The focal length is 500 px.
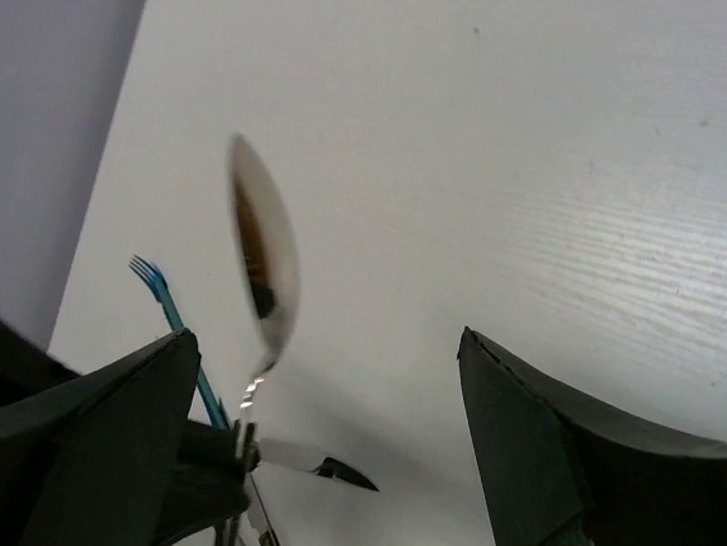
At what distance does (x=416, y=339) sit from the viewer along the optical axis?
324mm

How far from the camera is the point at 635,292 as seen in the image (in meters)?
0.25

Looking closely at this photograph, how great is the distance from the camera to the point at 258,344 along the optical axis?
16.27 inches

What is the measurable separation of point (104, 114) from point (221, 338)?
1.405 ft

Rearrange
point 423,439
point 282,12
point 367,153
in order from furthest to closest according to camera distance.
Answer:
point 282,12, point 367,153, point 423,439

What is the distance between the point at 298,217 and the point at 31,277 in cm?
48.3

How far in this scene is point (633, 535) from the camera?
2.45 inches

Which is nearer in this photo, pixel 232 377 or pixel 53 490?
pixel 53 490

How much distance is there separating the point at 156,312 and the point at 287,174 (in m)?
0.22

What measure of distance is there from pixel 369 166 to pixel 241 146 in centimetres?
15.9

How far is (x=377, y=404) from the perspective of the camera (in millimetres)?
333

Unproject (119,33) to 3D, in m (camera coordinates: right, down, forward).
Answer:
(-0.328, -0.322, 0.662)

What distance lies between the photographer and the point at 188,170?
1.698 ft

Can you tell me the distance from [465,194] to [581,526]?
0.26 metres

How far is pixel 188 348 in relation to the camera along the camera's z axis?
0.461 feet

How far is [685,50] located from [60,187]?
0.70 meters

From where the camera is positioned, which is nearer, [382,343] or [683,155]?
[683,155]

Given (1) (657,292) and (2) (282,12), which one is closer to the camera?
(1) (657,292)

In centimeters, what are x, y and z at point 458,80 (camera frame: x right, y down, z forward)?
(6.3, -12.8, 33.5)

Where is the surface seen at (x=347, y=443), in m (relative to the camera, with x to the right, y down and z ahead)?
(-0.012, 0.119, 0.343)

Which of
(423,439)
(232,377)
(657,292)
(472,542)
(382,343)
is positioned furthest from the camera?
(232,377)

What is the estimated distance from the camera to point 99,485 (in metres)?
0.09

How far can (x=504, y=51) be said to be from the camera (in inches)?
12.49
